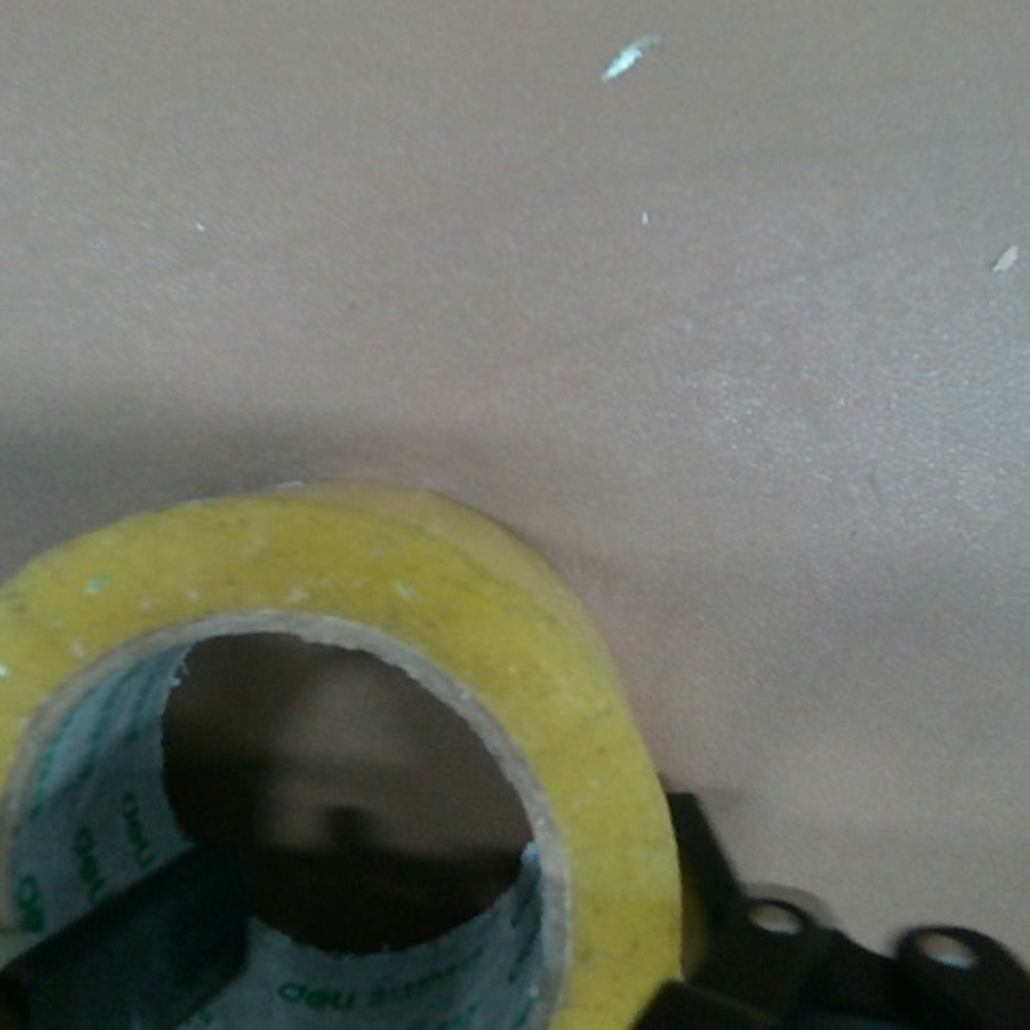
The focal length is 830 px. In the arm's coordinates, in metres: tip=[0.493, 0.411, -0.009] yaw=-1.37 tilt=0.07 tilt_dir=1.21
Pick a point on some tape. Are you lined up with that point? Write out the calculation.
Tape: at (28, 805)
Where the gripper would land: (448, 820)
Error right in the picture ≈ -0.053 m
Error up in the picture ≈ 0.023 m
Picture right, in the arm's axes = (cos(yaw), sin(yaw)) = (cos(-1.37), sin(-1.37)) = (0.199, -0.980)
Picture up, in the arm's axes = (-sin(yaw), cos(yaw)) = (0.980, 0.199)
Move = error right × picture right + error up × picture up = -0.053 × (0.199, -0.980) + 0.023 × (0.980, 0.199) = (0.012, 0.057) m
Goal = tip + move = (0.493, 0.411) + (0.012, 0.057) = (0.505, 0.468) m
Length of the move = √(0.012² + 0.057²) = 0.058 m
Lined up (within 0.02 m)? 0.058 ≥ 0.02, so no
